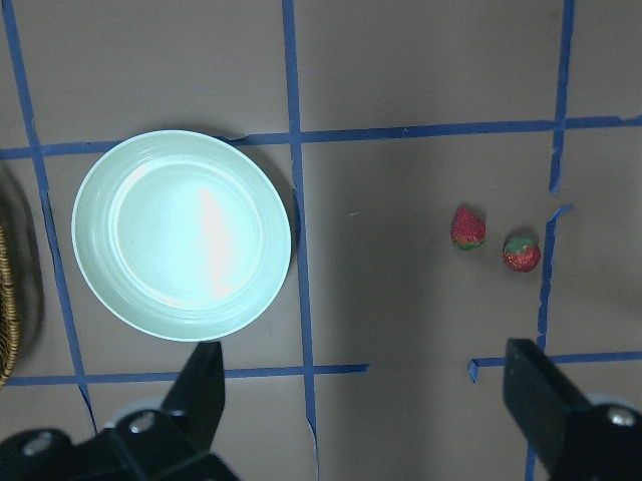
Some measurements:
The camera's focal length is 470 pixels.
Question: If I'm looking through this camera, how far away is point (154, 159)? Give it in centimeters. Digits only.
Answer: 42.0

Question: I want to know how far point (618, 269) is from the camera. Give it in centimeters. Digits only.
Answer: 45.8

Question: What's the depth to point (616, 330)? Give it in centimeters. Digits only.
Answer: 47.5

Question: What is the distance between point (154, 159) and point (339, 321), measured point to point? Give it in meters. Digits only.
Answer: 0.232

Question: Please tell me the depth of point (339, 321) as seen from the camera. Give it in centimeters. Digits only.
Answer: 47.1

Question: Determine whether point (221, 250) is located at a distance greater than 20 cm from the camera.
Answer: Yes

